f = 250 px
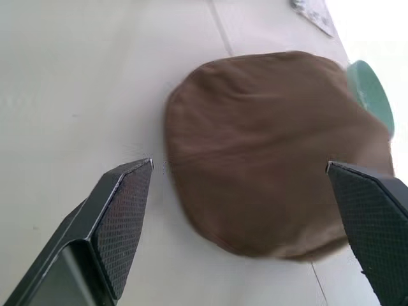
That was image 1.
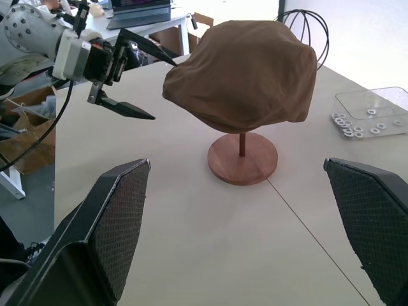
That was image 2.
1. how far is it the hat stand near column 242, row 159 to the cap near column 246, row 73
~22.4cm
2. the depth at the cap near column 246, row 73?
~33.2cm
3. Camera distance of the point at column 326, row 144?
~54.3cm
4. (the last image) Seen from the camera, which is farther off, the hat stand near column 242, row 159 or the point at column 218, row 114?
the hat stand near column 242, row 159
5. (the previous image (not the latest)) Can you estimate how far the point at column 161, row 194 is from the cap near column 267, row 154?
~9.3cm
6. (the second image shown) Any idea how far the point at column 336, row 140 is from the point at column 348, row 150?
~3.6cm
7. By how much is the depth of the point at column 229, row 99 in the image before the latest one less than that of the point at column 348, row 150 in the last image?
28.4cm
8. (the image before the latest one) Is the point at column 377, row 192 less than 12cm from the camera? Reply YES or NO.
YES
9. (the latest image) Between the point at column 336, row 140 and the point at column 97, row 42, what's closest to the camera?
the point at column 97, row 42
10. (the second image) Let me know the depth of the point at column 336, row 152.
~51.9cm
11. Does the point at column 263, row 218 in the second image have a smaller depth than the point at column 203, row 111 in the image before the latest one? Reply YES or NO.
NO
